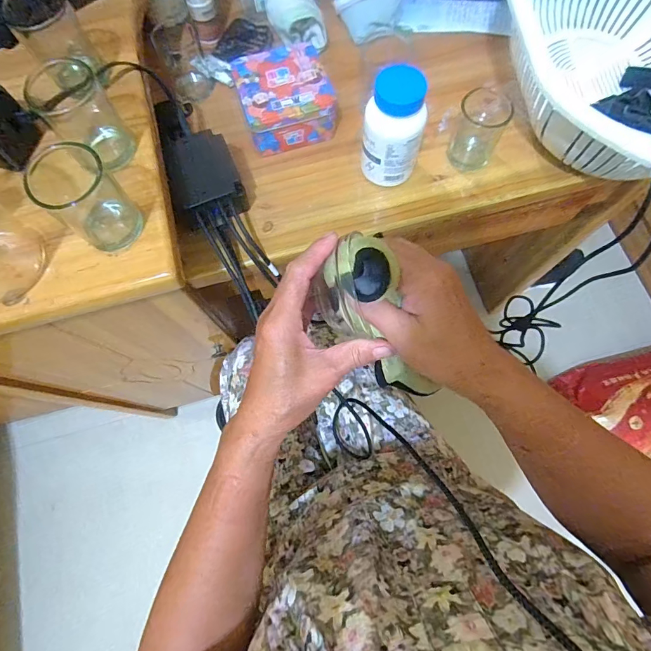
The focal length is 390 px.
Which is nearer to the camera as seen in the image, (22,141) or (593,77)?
(22,141)

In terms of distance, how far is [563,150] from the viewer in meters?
0.404

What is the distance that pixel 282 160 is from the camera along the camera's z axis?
0.471 metres

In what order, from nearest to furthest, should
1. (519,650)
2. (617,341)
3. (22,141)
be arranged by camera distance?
1. (519,650)
2. (22,141)
3. (617,341)

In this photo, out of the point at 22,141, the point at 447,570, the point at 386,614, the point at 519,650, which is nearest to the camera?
the point at 519,650

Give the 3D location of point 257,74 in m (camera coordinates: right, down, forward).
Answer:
(-0.076, -0.280, 0.438)

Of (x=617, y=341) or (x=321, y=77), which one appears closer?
(x=321, y=77)

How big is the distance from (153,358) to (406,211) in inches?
16.27

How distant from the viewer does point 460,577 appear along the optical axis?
285 millimetres

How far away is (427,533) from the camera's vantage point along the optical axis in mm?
334

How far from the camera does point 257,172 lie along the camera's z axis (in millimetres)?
462

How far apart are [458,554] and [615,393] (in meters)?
0.876

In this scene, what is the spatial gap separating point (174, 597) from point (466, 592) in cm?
21.5

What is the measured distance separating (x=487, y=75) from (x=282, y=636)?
61.5cm

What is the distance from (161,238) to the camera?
328mm

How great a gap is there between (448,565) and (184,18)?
69.7cm

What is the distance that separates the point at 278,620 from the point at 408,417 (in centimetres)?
31.4

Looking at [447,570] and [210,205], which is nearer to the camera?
[447,570]

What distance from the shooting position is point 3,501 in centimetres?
99.2

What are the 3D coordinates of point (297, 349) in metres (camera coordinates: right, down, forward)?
(-0.020, 0.017, 0.280)

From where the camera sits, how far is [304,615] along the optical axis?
259mm

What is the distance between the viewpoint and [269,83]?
0.435 m

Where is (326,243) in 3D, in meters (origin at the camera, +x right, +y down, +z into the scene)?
(0.001, -0.059, 0.286)
